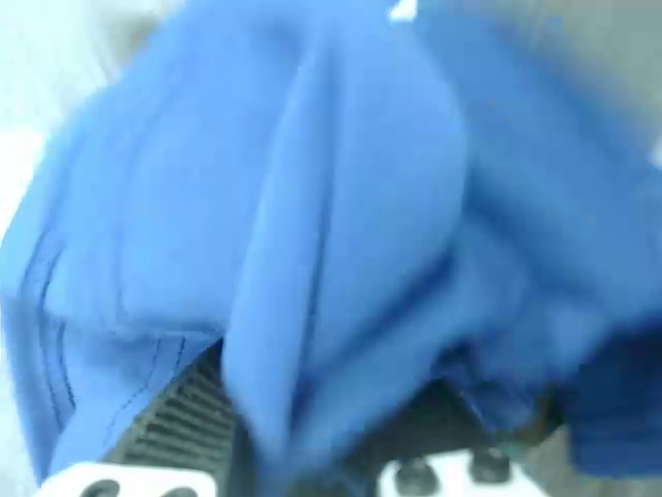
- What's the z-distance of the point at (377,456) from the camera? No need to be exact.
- 8 centimeters.
